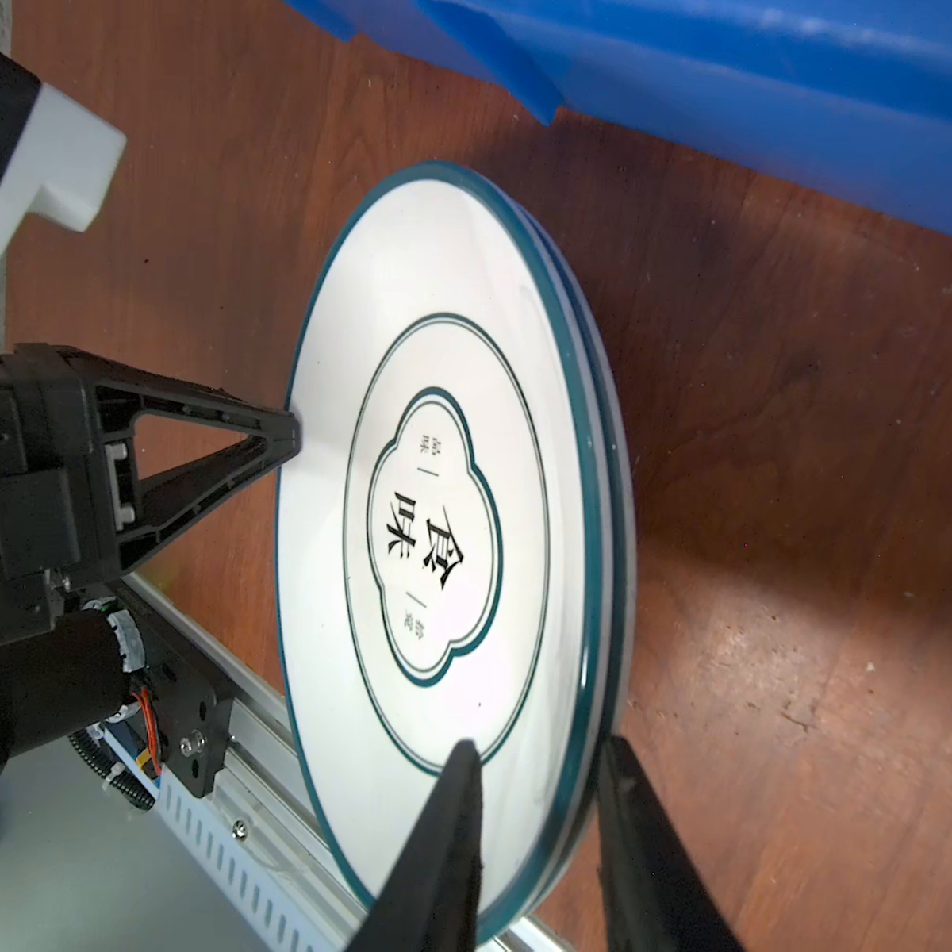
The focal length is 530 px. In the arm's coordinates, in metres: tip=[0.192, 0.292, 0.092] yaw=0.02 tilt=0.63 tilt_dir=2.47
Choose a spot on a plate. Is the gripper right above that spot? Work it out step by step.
Plate: at (446, 560)
Going straight down, the gripper lands at: (555, 743)
Offset right in the image ≈ -0.061 m
Offset up in the image ≈ 0.016 m
Image right, in the arm's axes = (cos(yaw), sin(yaw)) = (cos(0.02), sin(0.02)) = (1.000, 0.020)
Image up, in the arm's axes = (-sin(yaw), cos(yaw)) = (-0.020, 1.000)
Move = offset right × image right + offset up × image up = -0.061 × (1.000, 0.020) + 0.016 × (-0.020, 1.000) = (-0.061, 0.015) m
Target = tip + move = (0.192, 0.292) + (-0.061, 0.015) = (0.131, 0.307) m
Length of the move = √((-0.061)² + 0.015²) = 0.063 m
Lined up (within 0.02 m)? 0.063 ≥ 0.02, so no
